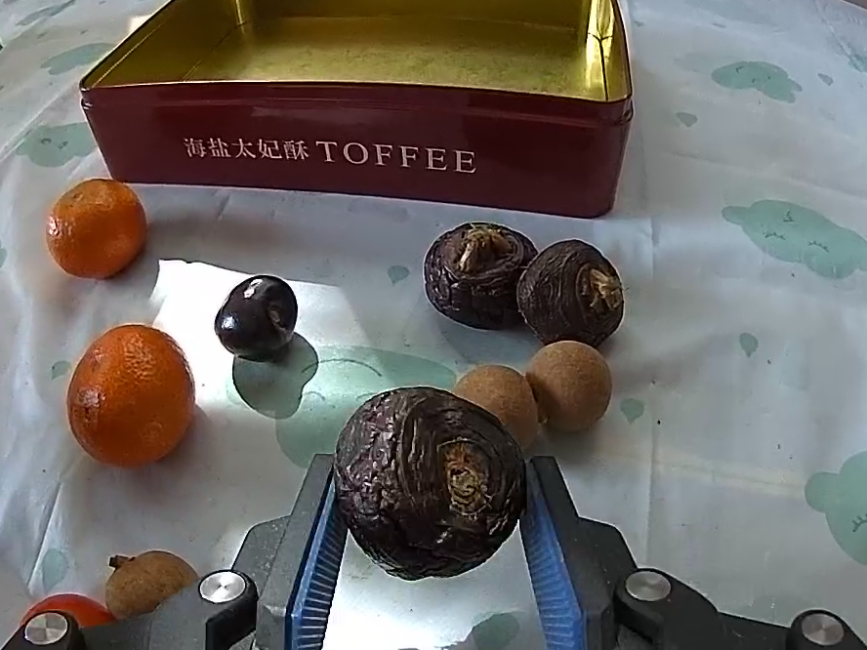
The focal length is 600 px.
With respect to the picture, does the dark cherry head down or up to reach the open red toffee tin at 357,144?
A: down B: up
B
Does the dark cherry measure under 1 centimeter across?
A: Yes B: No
B
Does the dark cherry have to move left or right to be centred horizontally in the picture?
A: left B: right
B
